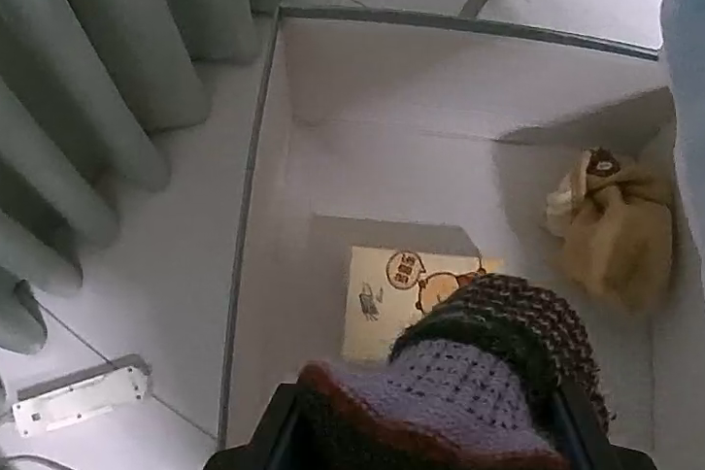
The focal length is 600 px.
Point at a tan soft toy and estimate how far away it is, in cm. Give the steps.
Location: (615, 222)
Opposite edges: (546, 204), (673, 250)
Apparent size = sqrt((673 - 546)^2 + (250 - 204)^2) = 135 px
Physical size ≈ 6.6 cm
Distance from the camera = focal length * physical size / apparent size = 600 * 6.6 / 135 = 29.3 cm
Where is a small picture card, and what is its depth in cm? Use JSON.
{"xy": [401, 285], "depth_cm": 27.1}
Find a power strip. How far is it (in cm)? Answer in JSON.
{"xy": [81, 402], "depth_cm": 72.7}
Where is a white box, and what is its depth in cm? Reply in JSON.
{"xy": [270, 125], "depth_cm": 22.6}
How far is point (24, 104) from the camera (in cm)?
54.6
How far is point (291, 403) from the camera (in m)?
0.103
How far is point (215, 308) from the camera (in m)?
0.816
